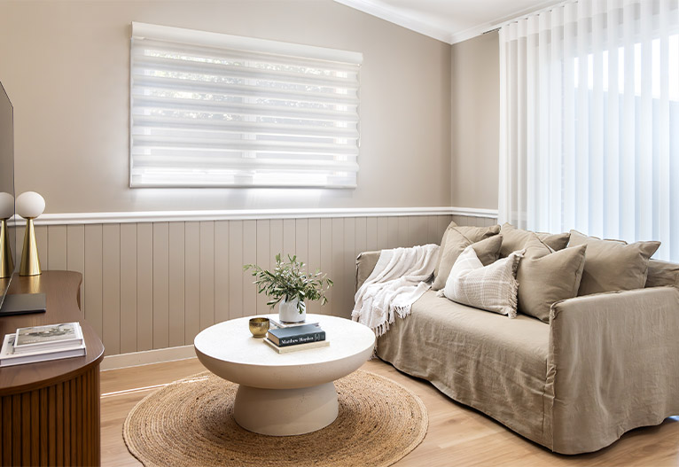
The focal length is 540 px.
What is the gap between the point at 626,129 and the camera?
302 cm

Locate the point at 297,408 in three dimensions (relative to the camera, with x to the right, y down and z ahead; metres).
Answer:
(-0.19, 0.77, 2.37)

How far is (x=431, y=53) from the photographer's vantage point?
170 inches

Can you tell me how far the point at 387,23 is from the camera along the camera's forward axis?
411 cm

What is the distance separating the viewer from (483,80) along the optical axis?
161 inches

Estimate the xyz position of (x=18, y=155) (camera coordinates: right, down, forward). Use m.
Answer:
(-1.79, -0.43, 2.98)

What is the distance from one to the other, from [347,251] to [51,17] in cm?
238

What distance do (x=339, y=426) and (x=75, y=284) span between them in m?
1.44

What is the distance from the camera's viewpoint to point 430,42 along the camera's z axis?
4.32m

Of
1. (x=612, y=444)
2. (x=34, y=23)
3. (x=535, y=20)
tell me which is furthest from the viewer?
(x=535, y=20)

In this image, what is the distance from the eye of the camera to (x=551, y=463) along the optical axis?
2.19 metres

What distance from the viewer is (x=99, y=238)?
10.5 feet

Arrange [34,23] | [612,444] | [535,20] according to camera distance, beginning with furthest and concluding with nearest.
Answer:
1. [535,20]
2. [34,23]
3. [612,444]

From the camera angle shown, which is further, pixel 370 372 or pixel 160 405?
pixel 370 372

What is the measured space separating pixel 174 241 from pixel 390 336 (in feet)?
4.93

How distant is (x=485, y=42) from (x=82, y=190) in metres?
3.02

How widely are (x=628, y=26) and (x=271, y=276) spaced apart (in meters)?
2.41

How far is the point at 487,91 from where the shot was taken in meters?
4.07

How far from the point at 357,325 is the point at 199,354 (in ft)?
2.76

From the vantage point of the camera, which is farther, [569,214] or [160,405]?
[569,214]

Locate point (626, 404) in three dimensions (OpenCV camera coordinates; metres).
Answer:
(1.27, 0.76, 2.37)

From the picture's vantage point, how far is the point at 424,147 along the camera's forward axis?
4348mm

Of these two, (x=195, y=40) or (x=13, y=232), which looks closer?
(x=13, y=232)
